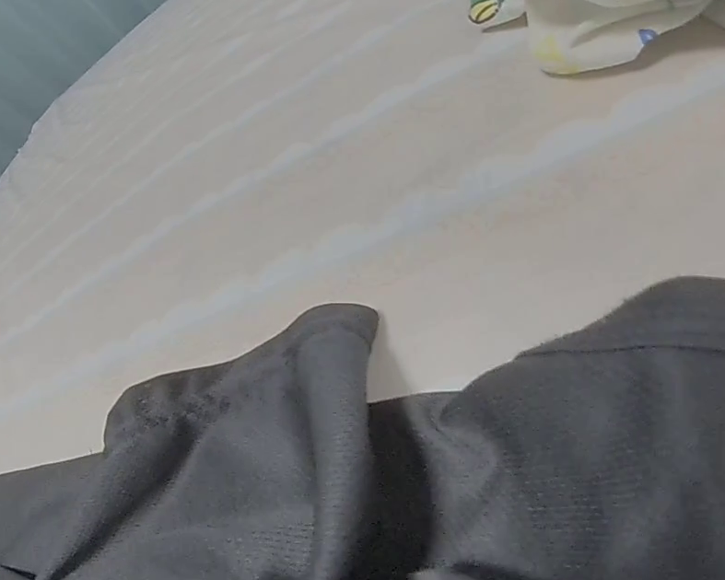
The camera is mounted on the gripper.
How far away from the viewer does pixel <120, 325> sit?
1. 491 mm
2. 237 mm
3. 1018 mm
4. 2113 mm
2.
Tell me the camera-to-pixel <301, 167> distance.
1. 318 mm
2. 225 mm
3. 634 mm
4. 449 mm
2.
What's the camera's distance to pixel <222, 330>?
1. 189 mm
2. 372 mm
1.
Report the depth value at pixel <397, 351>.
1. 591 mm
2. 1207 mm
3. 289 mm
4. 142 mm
4.
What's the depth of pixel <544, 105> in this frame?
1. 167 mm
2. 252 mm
1.
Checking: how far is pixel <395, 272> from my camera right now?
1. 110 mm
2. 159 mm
2.
